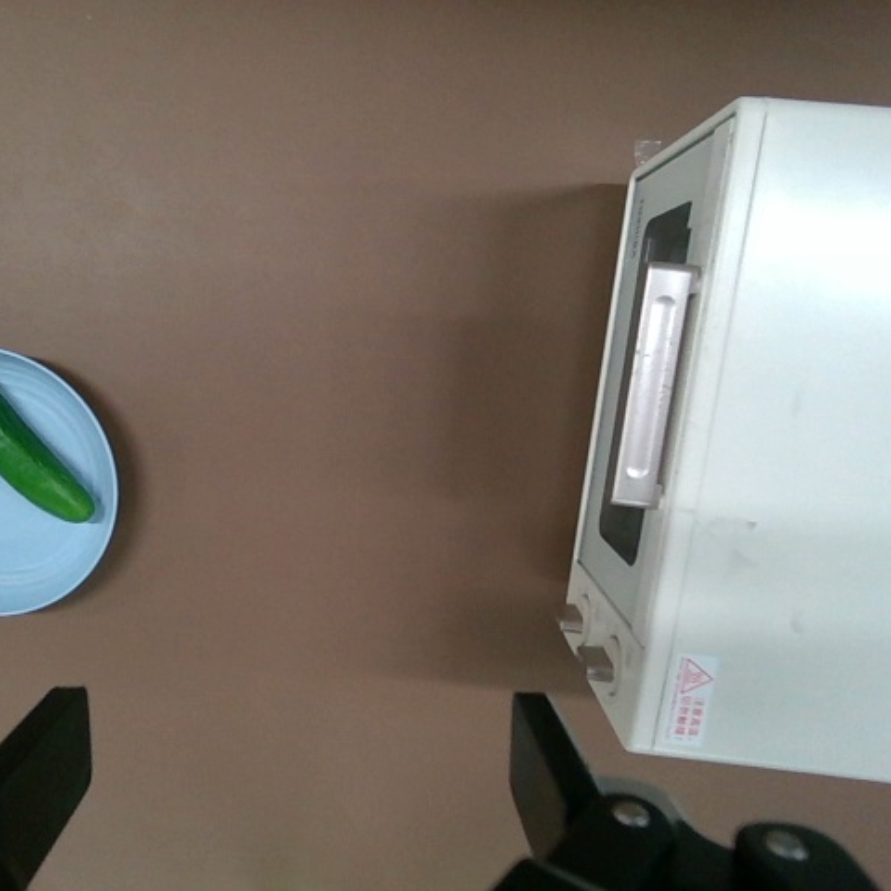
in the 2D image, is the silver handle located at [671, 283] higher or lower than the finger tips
higher
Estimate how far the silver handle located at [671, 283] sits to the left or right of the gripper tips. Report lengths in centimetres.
right 17.4 cm
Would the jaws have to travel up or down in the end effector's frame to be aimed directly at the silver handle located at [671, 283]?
up
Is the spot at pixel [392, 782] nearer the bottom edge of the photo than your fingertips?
yes
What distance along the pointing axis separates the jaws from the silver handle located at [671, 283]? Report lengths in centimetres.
24.1 cm
